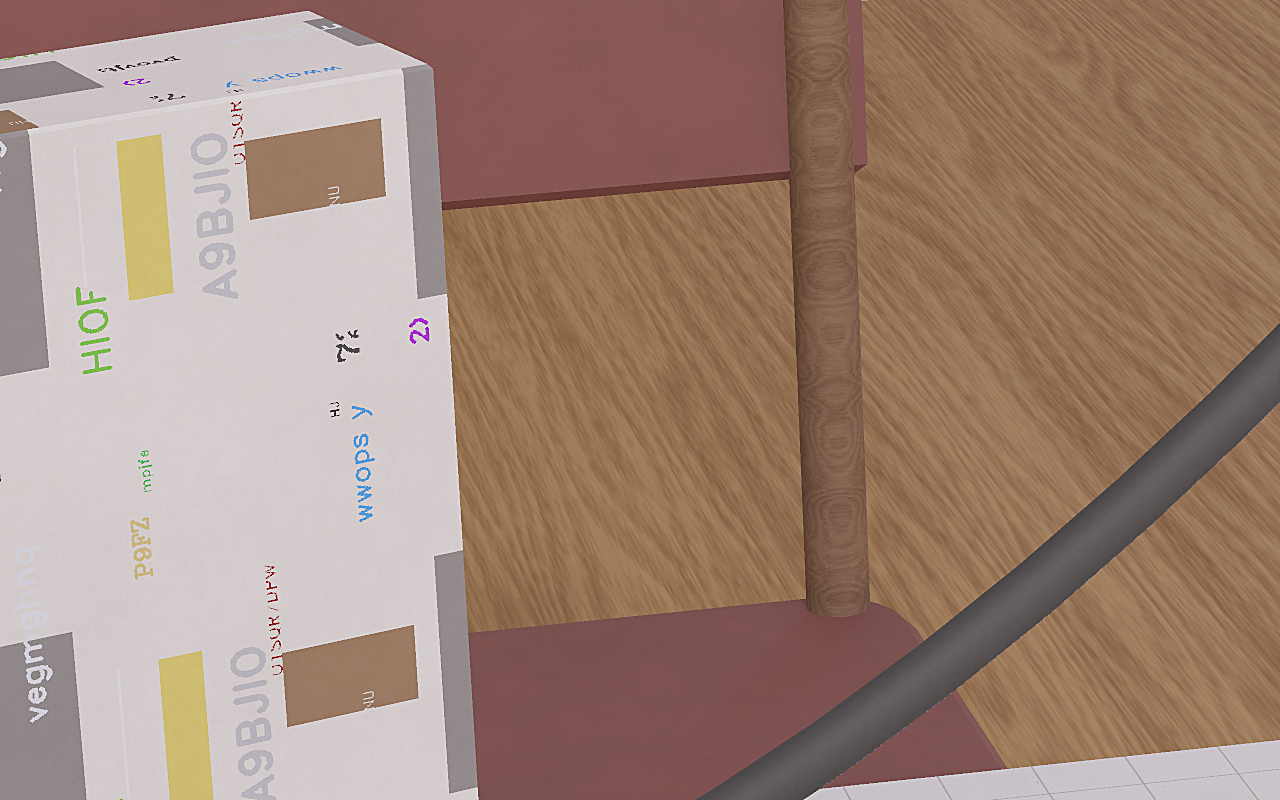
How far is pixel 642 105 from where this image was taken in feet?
7.072

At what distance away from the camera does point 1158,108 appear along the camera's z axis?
4905 millimetres

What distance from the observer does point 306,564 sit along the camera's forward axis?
0.919 metres

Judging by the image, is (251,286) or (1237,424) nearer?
(1237,424)

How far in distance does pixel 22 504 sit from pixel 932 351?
330.3cm

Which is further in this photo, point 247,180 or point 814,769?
point 247,180

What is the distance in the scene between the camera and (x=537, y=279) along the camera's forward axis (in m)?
4.437

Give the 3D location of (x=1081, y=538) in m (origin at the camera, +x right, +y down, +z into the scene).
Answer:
(0.071, 0.022, 0.815)

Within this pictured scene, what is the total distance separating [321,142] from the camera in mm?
900

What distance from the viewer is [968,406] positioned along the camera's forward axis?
4028mm

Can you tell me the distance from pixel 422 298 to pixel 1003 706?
8.209 ft

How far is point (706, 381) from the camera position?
412.6 centimetres

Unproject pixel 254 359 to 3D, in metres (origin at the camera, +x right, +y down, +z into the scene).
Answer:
(-0.068, -0.007, 0.904)

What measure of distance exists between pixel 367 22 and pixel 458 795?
47.44 inches

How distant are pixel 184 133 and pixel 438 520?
3.58 inches

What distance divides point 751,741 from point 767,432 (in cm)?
190.7

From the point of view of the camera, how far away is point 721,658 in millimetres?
2181

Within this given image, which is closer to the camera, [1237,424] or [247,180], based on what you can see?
[1237,424]

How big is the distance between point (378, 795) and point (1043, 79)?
4142 mm

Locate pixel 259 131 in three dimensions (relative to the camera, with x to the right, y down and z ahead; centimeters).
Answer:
(-6.7, -4.7, 89.4)

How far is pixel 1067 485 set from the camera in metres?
3.828
